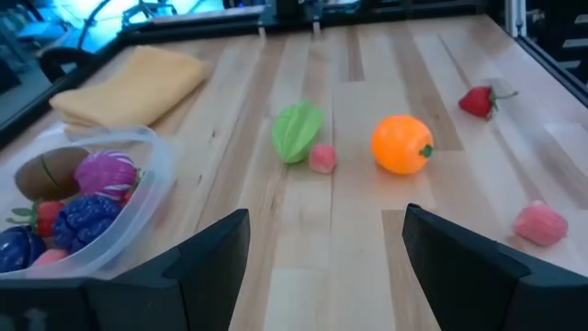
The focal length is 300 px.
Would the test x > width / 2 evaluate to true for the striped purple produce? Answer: no
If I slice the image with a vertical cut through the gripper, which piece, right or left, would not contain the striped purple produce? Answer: right
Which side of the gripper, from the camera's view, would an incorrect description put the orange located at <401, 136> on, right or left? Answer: left
